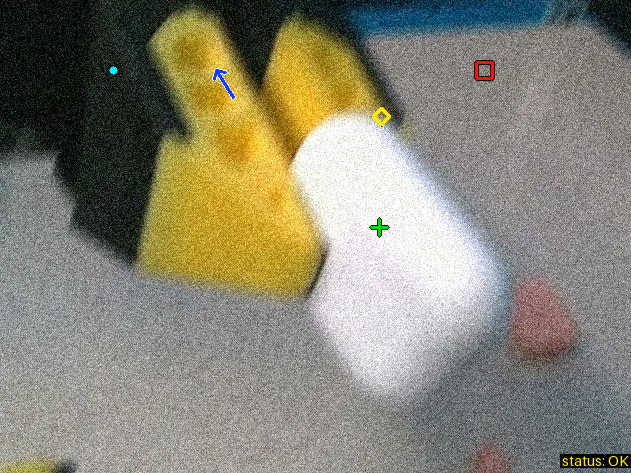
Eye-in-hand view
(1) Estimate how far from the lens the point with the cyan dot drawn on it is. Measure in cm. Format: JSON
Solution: {"result_cm": 14.8}
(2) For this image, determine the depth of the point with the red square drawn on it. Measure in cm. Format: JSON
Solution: {"result_cm": 72.8}
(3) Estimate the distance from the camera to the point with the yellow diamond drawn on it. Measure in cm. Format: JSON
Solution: {"result_cm": 17.4}
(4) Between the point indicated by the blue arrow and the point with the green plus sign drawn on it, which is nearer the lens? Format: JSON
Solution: {"result": "point with the green plus sign drawn on it"}
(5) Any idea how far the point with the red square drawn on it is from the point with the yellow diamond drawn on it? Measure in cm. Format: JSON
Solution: {"result_cm": 59.8}
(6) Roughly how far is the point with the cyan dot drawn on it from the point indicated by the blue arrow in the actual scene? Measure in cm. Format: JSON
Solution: {"result_cm": 2.1}
